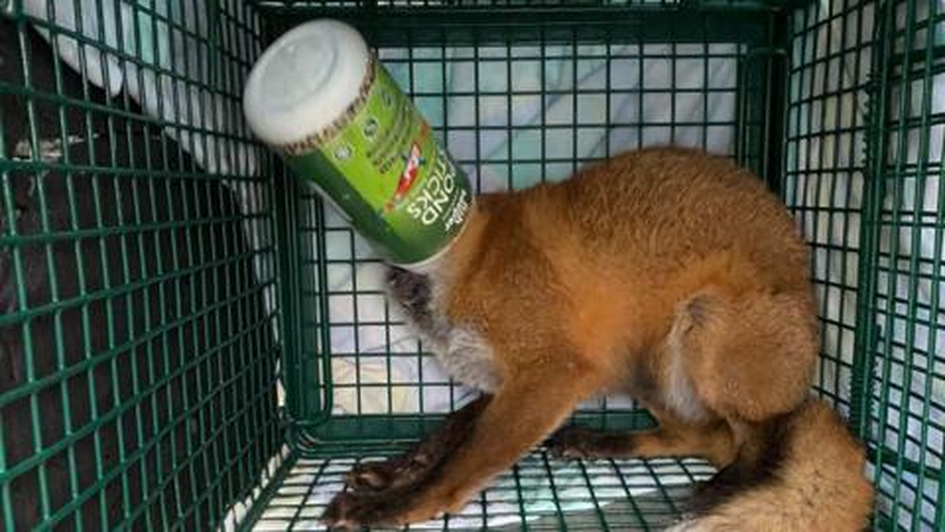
Is the plastic container located more distant from the camera compared to the spot at pixel column 304, row 428?
No.
which is deeper the white container lid or the spot at pixel column 591, row 32
spot at pixel column 591, row 32
The white container lid at column 306, row 81 is how far from the plastic container at column 357, row 140 (cm)? Number only.
5.5
Compute the depth of the spot at pixel column 321, row 296 in camera coordinates. (in cm) Number only.
115.8
Could you estimate how far the spot at pixel column 495, row 79 is from the camera (cm)? Number only.
116.0
